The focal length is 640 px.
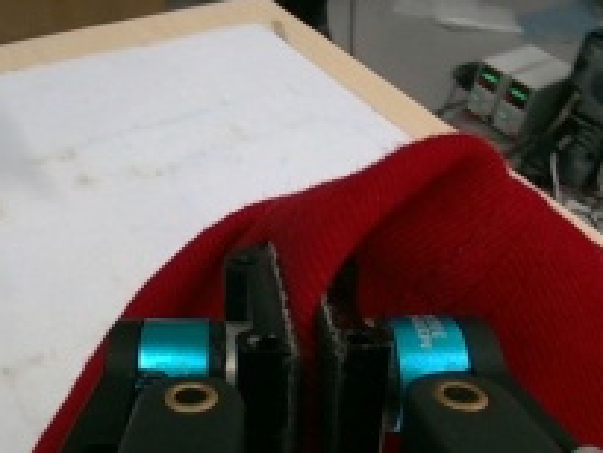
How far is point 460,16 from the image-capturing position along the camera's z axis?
8.270 feet

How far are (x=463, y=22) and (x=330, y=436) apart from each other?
2.596m

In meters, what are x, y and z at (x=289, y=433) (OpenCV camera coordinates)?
(-0.002, 0.026, 0.081)

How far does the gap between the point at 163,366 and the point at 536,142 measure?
68.50 inches

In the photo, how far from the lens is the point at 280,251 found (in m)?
0.102

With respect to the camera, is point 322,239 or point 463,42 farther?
point 463,42

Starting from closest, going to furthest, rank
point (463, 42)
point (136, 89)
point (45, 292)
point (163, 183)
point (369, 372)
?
1. point (369, 372)
2. point (45, 292)
3. point (163, 183)
4. point (136, 89)
5. point (463, 42)

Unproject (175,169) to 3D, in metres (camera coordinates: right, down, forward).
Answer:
(-0.097, -0.044, 0.485)

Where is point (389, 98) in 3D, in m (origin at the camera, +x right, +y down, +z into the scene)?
(0.082, -0.122, 0.642)

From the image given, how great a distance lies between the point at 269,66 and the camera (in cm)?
62.3

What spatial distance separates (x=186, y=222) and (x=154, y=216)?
2.3cm

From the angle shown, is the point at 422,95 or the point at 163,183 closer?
the point at 163,183

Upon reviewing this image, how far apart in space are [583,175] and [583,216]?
112 millimetres

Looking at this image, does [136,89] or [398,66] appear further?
[398,66]

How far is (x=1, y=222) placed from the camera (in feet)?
1.365

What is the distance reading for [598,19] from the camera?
2.648 m

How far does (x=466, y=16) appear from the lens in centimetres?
252.7

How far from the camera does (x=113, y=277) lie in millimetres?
393

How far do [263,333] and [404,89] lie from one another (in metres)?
2.070

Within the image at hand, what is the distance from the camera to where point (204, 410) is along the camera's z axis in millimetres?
65

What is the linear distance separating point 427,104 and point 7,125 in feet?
5.470

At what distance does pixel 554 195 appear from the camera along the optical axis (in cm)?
167.7

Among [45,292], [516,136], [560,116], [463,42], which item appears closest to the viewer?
[45,292]
